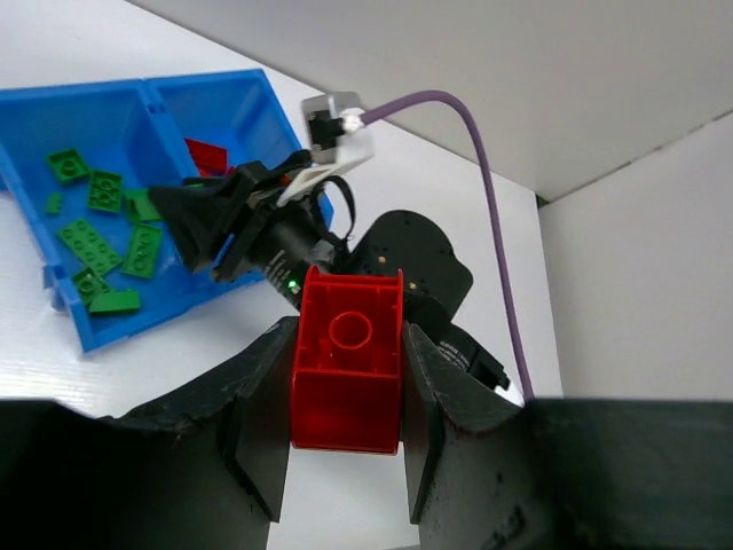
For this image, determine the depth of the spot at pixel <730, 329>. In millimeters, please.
733 millimeters

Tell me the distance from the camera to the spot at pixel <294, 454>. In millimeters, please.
562 millimeters

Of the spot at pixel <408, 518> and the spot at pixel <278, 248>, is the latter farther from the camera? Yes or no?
no

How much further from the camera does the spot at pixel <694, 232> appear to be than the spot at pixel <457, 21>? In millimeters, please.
167 millimeters

